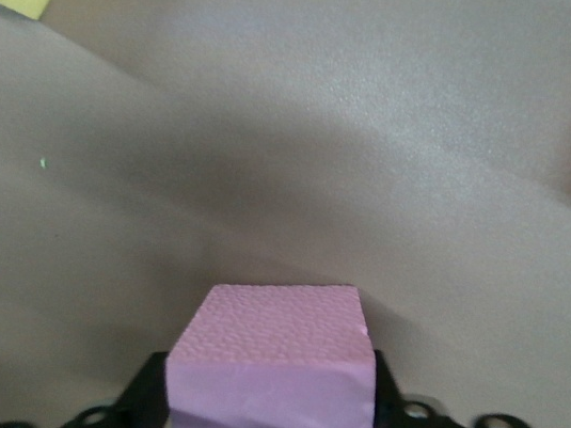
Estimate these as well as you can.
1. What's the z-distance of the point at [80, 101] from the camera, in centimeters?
16.1 cm
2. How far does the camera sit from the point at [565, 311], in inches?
6.4 in
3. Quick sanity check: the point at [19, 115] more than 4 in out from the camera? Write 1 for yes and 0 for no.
1
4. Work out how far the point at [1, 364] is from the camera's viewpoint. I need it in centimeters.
18.5 cm
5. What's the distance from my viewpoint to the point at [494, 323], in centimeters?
16.7 cm
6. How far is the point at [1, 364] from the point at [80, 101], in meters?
0.122 m
